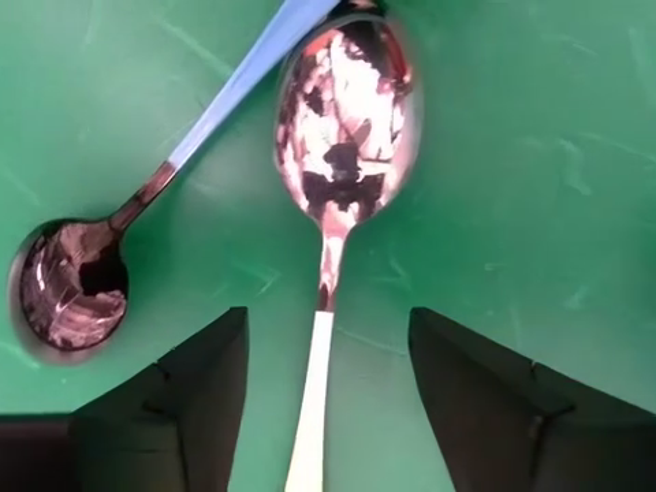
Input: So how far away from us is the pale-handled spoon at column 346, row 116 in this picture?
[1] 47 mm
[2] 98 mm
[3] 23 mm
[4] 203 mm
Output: [2]
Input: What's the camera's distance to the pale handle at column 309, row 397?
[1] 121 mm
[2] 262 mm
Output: [1]
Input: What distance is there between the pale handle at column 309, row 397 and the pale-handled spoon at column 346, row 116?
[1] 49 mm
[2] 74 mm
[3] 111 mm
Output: [2]
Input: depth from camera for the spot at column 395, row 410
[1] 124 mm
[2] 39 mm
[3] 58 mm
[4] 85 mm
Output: [1]
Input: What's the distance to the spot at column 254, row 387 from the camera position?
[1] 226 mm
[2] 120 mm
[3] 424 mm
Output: [2]
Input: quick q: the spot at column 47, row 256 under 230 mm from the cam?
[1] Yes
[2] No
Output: [1]
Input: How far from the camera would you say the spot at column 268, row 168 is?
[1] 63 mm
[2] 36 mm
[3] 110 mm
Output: [3]
